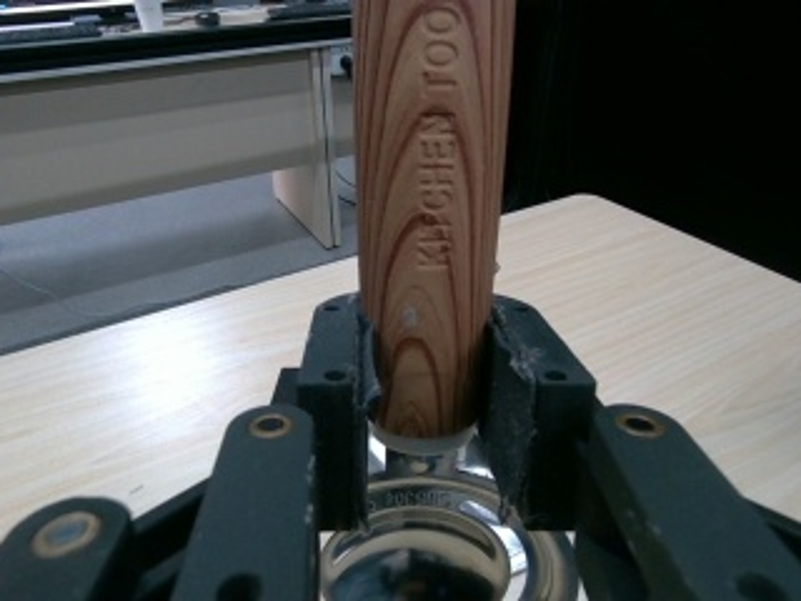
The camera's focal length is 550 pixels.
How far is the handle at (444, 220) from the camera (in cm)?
9.4
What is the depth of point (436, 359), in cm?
9.5
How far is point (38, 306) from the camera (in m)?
1.648
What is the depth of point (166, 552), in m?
0.067
